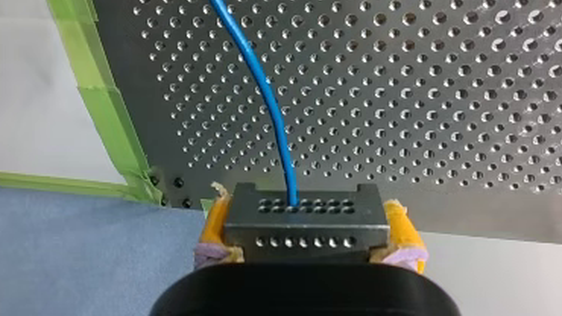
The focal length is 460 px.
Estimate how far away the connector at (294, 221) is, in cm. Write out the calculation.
True size ≈ 4.0 cm
Edges: (227, 221), (386, 223)
Size in pixels = √((386 - 227)² + (223 - 221)²) = 159 px
Distance = focal length × true size / size in pixels = 460 × 4.0 / 159 = 11.6 cm
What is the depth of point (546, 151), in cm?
36.1
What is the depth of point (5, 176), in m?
0.562
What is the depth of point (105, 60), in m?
0.402
